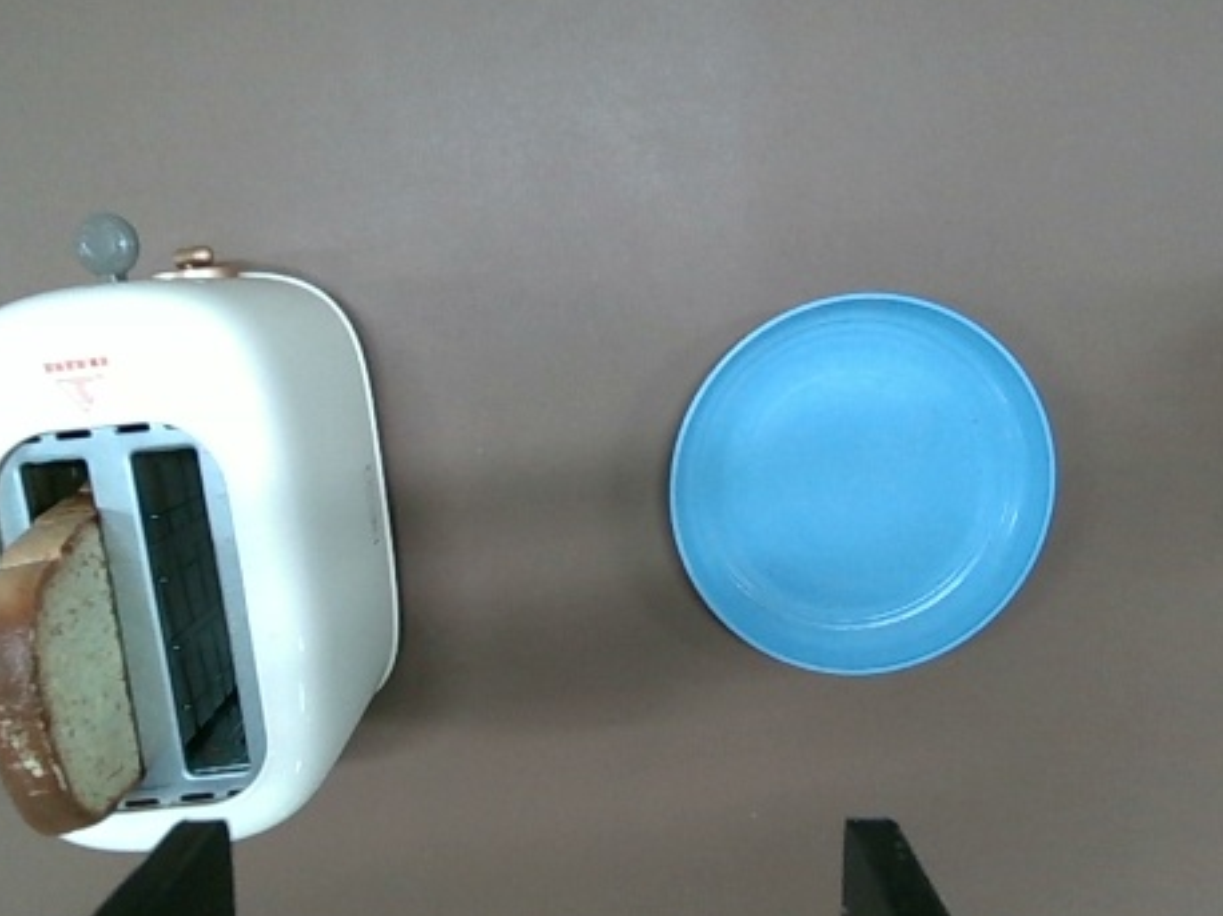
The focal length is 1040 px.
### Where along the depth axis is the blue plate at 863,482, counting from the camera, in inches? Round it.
about 22 inches

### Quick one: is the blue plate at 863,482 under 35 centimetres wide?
yes

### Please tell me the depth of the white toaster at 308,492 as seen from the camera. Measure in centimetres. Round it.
about 40 centimetres

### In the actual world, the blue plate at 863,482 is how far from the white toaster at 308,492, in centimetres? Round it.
about 29 centimetres

